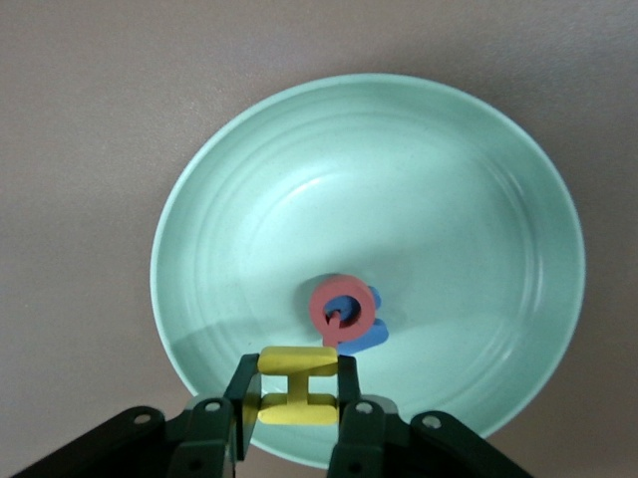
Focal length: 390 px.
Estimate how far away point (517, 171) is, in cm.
16.9
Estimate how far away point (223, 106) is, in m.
0.181
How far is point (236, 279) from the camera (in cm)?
20.2
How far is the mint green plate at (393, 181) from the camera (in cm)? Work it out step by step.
True size ≈ 18.9 cm
Opposite edges: (161, 215), (583, 276)
Apparent size = √((583 − 161)² + (276 − 215)²) = 426 px
Depth = focal length × true size ÷ apparent size = 390 × 18.9 ÷ 426 = 17.3 cm
